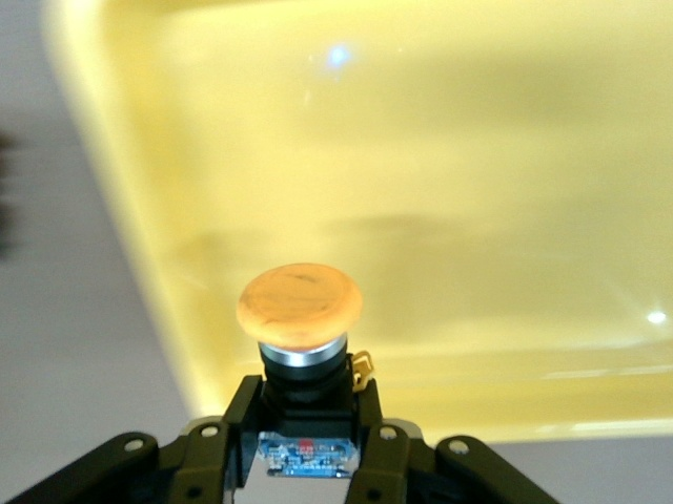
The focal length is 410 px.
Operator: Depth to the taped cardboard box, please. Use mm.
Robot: Not in the image
Operator: Is the spot at column 70, row 354 more distant from the camera than 100 mm? (yes/no)
Robot: Yes
Operator: Locate the tray floor with one point.
Robot: column 472, row 158
Operator: At which pixel can you see an orange-yellow cap, and how far away, in mm?
Robot: column 300, row 306, 124 mm
